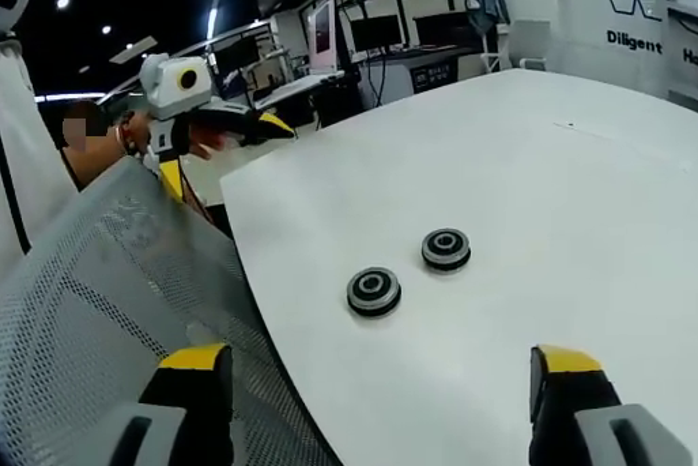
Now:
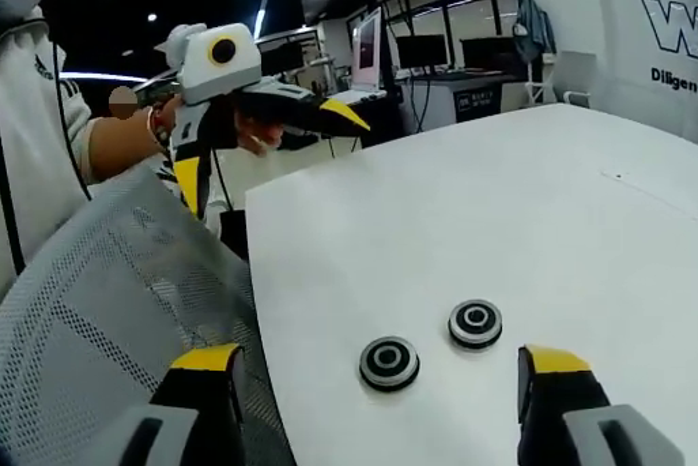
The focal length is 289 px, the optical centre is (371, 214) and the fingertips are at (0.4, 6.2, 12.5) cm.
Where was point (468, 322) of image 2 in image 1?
[438, 246]
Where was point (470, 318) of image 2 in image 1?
[439, 243]
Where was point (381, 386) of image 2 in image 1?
[367, 310]
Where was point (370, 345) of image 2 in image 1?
[355, 276]
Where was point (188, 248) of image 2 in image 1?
[176, 229]
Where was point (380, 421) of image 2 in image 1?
[371, 343]
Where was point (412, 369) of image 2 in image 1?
[395, 293]
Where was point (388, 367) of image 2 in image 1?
[372, 291]
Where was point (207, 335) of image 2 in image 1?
[201, 316]
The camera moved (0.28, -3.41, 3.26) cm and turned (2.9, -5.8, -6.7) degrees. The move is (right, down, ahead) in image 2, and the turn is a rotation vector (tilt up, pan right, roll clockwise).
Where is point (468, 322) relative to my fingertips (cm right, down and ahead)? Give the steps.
Same point in image 1: (438, 246)
Lens distortion: too large to triangulate
Depth ≈ 19.8 cm
Right of the camera ≈ 7.3 cm
Down from the camera ≈ 8.1 cm
Offset = (right, down, depth) − fingertips = (7.3, 8.1, 19.8) − (0.4, 6.2, 12.5) = (6.9, 1.9, 7.3) cm
Would the fingertips close on that exact spot? no
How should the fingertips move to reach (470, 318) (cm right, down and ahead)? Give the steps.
Same point in image 1: (439, 243)
Lens distortion: too large to triangulate
Depth ≈ 20.3 cm
Right of the camera ≈ 7.6 cm
Down from the camera ≈ 8.0 cm
Offset = (right, down, depth) − fingertips = (7.6, 8.0, 20.3) − (0.4, 6.2, 12.5) = (7.2, 1.8, 7.8) cm
Would the fingertips close on that exact spot? no
